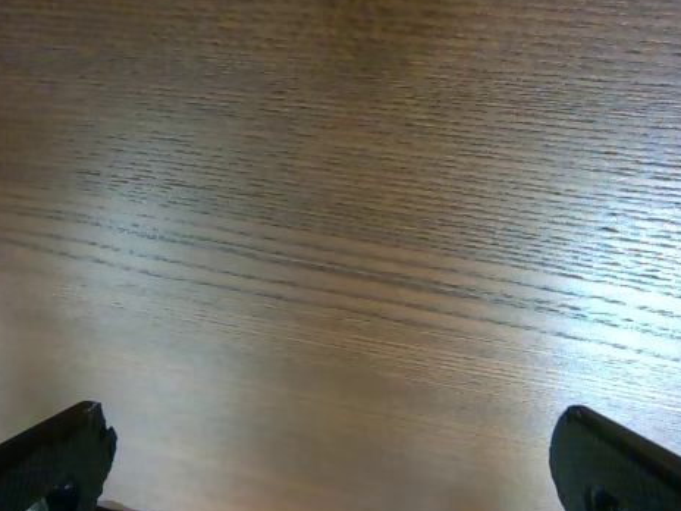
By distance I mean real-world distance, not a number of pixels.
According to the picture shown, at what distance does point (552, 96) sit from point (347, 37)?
2.18 inches

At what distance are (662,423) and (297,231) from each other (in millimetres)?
165

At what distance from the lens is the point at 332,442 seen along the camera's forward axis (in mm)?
258

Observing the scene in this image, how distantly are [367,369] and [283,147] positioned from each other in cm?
10.8

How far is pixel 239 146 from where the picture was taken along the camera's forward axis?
15.2 cm

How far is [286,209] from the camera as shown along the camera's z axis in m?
0.17

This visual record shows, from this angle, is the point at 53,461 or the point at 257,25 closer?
the point at 53,461

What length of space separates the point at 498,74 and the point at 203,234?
0.381 ft

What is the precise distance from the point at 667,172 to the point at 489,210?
47 mm

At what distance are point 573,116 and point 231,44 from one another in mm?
95

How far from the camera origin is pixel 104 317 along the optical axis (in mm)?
231

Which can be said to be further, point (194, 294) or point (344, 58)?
point (194, 294)

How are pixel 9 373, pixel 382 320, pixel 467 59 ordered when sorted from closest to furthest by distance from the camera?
1. pixel 467 59
2. pixel 382 320
3. pixel 9 373

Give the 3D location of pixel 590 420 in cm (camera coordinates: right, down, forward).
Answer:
(4.4, 2.9, 8.5)

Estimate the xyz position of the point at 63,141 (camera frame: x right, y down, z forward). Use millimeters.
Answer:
(-99, -41, 167)

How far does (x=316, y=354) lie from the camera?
0.21m

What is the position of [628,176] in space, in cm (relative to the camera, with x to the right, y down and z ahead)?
(8.0, -2.2, 13.2)

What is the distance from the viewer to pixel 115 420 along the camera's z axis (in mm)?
302

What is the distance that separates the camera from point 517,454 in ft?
0.75

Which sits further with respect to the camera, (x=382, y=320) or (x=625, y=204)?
(x=382, y=320)

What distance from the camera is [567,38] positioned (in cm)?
11.4

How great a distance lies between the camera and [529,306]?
16.9 centimetres

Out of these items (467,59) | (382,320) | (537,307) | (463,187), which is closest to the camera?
(467,59)
